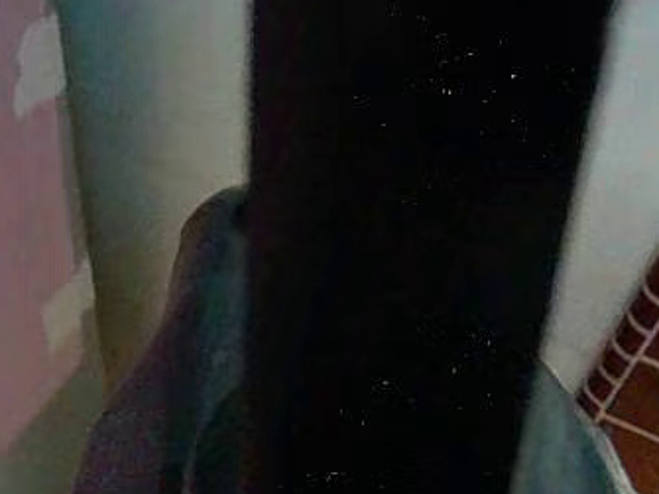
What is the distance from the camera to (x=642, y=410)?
426 mm

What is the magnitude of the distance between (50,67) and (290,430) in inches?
11.56

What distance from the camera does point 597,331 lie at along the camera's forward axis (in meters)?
0.415

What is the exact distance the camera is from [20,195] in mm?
323

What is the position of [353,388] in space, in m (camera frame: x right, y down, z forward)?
(0.002, 0.010, 0.058)

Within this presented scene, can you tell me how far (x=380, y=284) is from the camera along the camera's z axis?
0.056m

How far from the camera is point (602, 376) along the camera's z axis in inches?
16.88

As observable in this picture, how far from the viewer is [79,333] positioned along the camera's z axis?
0.406m

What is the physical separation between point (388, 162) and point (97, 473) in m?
0.037

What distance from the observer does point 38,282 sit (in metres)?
0.355

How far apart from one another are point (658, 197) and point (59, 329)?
281 millimetres

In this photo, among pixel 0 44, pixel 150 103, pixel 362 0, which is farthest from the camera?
pixel 150 103

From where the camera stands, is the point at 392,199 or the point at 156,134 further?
the point at 156,134

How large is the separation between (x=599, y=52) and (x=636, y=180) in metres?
0.326

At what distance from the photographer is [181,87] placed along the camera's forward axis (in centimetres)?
45.4

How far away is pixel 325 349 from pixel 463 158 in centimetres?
1.6

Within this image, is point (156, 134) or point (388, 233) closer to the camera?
point (388, 233)

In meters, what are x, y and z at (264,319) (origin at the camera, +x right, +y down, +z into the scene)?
(-0.005, 0.005, 0.057)

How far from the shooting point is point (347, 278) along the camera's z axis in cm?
5.6

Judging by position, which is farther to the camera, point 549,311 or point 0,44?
point 0,44

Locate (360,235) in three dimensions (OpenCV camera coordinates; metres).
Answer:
(0.002, -0.001, 0.055)

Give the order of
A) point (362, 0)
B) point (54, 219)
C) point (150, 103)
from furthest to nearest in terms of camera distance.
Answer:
point (150, 103) → point (54, 219) → point (362, 0)
